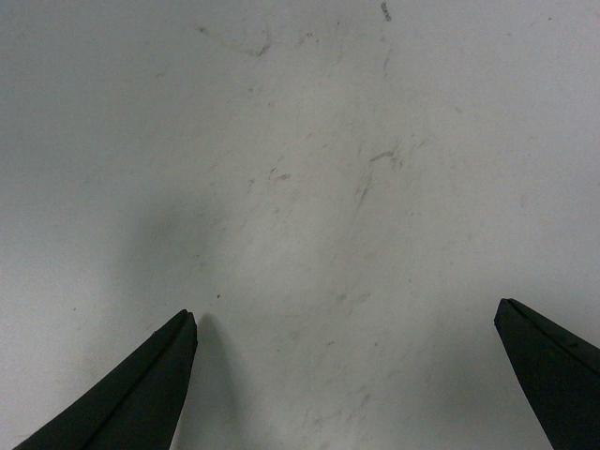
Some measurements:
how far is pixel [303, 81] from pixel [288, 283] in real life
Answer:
6.9 centimeters
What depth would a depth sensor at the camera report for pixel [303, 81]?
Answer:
12.7 centimeters
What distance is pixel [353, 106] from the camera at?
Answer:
12.7 centimeters
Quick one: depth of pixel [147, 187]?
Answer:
11.1 centimeters
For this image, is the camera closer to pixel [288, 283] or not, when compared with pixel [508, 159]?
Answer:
yes
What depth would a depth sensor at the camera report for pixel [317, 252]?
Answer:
11.1 centimeters
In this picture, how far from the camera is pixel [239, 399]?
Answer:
9.8 centimeters
